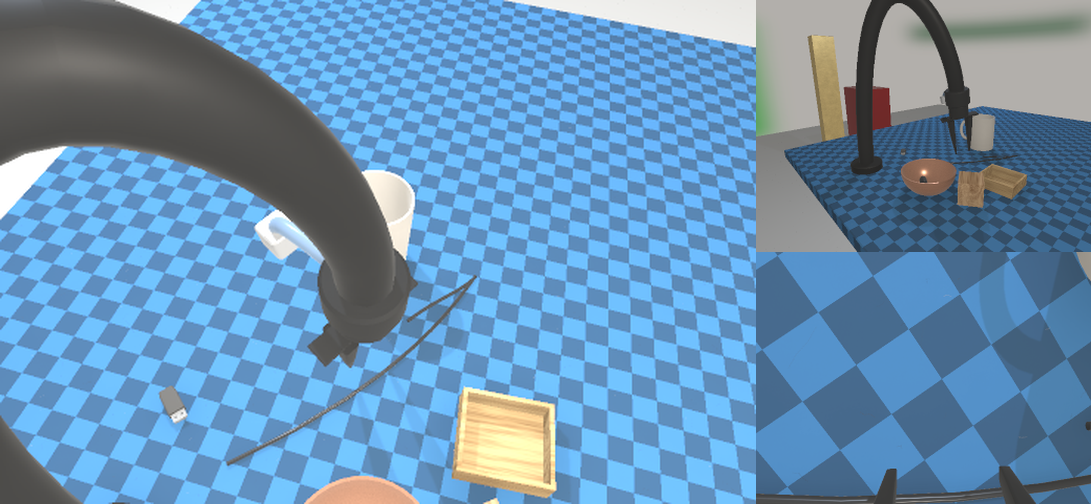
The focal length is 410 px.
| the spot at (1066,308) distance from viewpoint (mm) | 178 |
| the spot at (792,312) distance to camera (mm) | 158 |
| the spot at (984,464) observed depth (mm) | 189 |
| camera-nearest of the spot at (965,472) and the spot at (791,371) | spot at (791,371) |
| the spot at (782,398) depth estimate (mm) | 165 |
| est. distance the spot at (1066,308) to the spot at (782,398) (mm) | 127 |
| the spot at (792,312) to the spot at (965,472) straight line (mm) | 102 |
